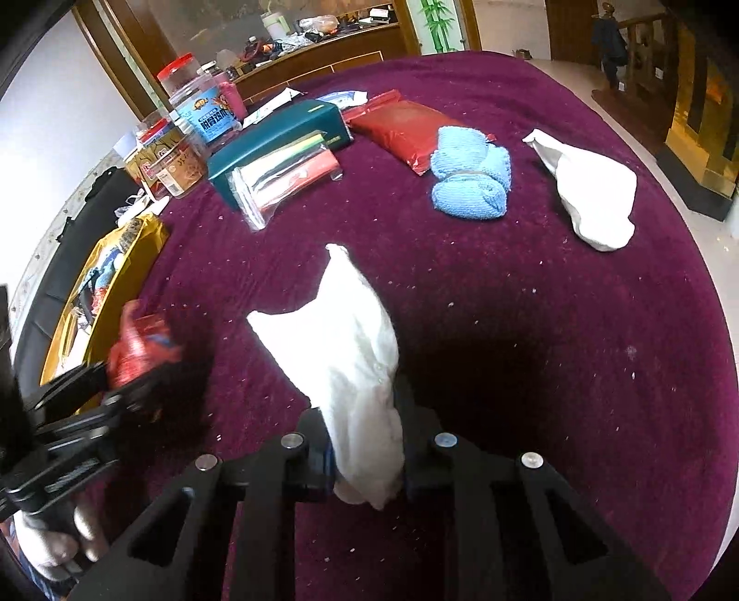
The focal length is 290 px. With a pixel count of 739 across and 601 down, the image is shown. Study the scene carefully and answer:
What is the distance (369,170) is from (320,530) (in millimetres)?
264

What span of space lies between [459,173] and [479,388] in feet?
0.399

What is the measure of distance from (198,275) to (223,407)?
13.9cm

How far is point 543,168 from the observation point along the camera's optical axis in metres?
0.177

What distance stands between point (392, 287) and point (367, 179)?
4.66 inches

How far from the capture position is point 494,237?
158 millimetres

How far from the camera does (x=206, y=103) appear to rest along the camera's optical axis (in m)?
0.370

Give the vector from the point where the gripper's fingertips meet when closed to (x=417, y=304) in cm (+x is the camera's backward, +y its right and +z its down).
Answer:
(-2.2, 2.5, -4.0)

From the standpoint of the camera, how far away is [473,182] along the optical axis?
0.148 metres

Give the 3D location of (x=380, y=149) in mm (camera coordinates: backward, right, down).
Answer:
(-248, 11, -160)

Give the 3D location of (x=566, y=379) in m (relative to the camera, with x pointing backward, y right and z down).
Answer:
(-0.107, 0.093, 0.032)

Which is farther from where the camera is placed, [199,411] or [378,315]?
[199,411]

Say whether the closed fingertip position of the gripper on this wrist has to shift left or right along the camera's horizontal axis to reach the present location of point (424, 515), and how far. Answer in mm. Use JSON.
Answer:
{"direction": "right", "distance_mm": 23}

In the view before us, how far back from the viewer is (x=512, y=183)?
0.177 meters

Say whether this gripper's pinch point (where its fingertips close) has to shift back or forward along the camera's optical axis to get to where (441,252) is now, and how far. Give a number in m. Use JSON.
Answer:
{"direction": "forward", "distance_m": 0.035}

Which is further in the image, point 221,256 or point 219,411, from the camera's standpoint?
point 221,256

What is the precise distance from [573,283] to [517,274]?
0.035 metres

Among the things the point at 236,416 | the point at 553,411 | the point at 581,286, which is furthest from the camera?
the point at 236,416

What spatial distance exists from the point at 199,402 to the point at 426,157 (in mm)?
246

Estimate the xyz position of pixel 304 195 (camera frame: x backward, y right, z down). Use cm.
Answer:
(-24.0, -5.9, -10.5)

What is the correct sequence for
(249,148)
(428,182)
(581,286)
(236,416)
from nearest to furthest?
(581,286) → (236,416) → (428,182) → (249,148)

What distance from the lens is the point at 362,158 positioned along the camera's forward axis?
0.246 meters

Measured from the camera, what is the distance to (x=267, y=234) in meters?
0.227

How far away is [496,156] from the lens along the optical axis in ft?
0.446

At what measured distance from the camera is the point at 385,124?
233 mm

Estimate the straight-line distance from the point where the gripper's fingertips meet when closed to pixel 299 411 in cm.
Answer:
4.3

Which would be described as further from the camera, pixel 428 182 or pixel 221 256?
pixel 221 256
